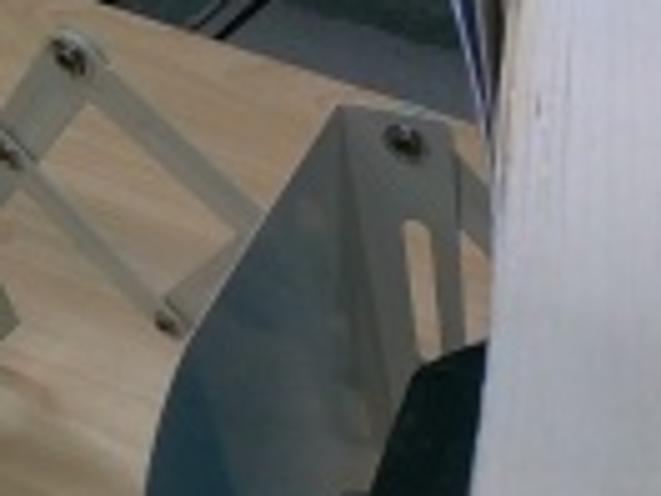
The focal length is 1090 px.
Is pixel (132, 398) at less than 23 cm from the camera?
no
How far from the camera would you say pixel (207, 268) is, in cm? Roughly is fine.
31 cm, roughly.
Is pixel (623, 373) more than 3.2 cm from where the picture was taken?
yes
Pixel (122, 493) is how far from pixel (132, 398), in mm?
My estimate is 37 mm.
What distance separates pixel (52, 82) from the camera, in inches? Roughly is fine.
11 in.
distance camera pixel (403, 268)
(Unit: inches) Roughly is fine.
It's roughly 10 in from the lens.
